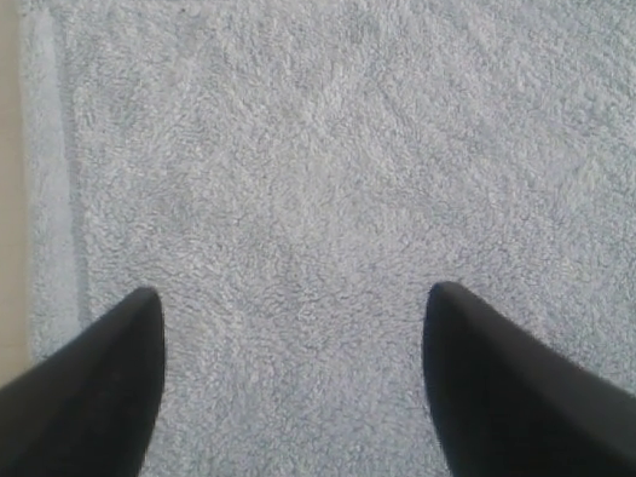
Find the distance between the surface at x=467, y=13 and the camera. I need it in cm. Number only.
31.7
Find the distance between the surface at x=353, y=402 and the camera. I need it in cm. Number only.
24.5
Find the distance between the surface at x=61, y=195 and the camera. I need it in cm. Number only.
25.7
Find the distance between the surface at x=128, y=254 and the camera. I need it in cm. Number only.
25.1
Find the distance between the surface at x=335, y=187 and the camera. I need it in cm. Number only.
27.4
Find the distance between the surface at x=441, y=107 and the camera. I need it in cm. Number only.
29.6
